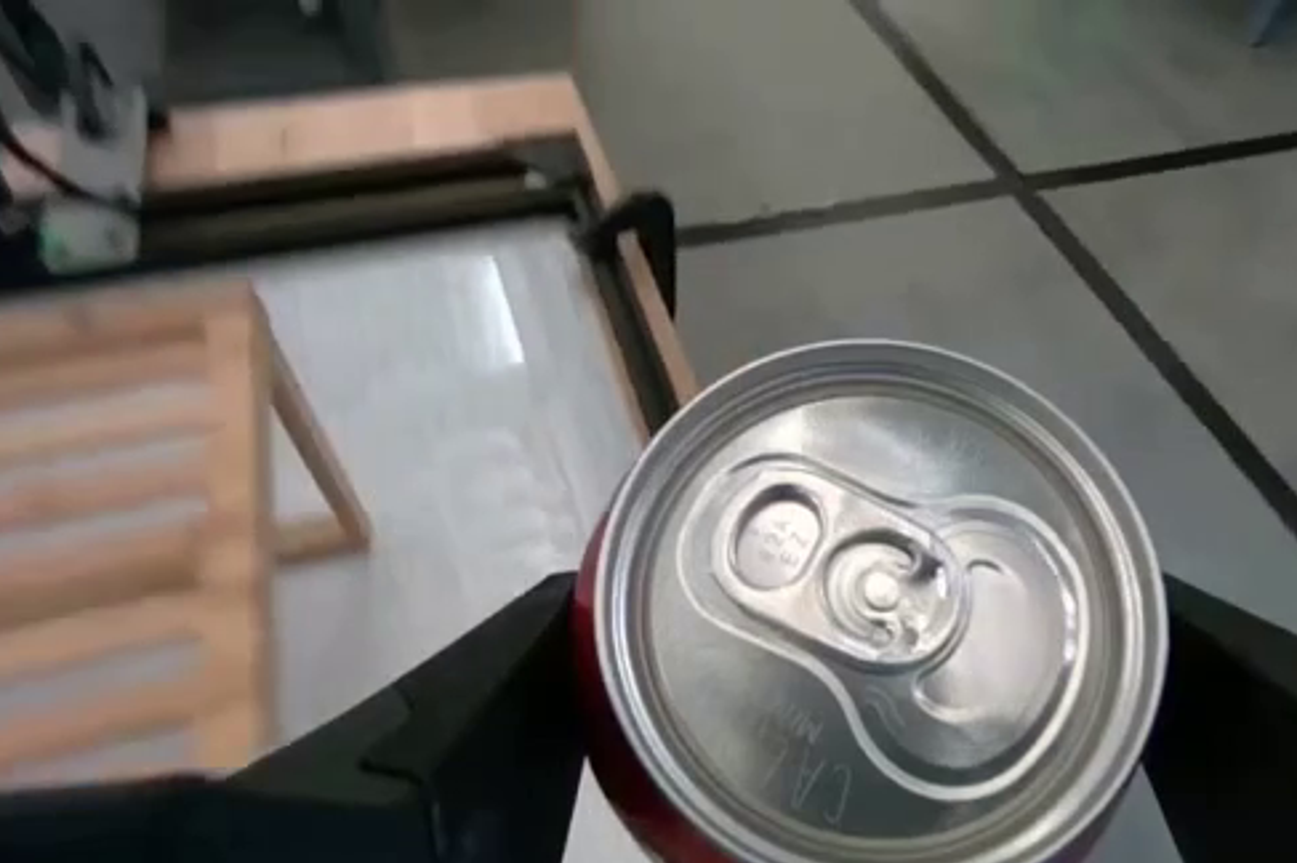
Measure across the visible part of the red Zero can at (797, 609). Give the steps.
Physical size ≈ 5.6 cm
Endpoints: (611, 513), (1124, 780)
Size in pixels = √((1124 − 611)² + (780 − 513)²) = 578 px
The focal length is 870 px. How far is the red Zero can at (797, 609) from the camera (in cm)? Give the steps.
Depth = focal length × physical size ÷ size in pixels = 870 × 5.6 ÷ 578 = 8.4 cm
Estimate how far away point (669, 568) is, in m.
0.09
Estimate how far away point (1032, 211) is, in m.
2.15
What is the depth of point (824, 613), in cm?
8.5
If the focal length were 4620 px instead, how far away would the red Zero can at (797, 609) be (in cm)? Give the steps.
Depth = focal length × physical size ÷ size in pixels = 4620 × 5.6 ÷ 578 = 44.8 cm
